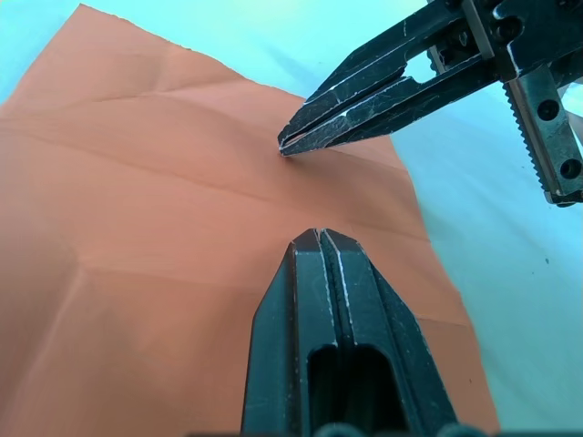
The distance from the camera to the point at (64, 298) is 7.4 centimetres.
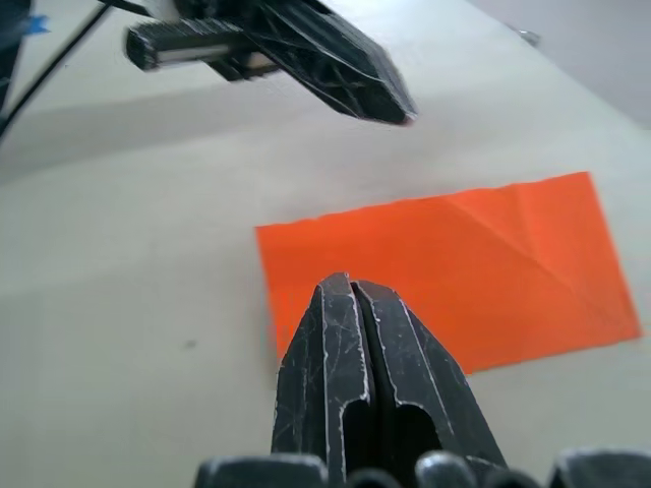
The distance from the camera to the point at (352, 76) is 14.7 centimetres.
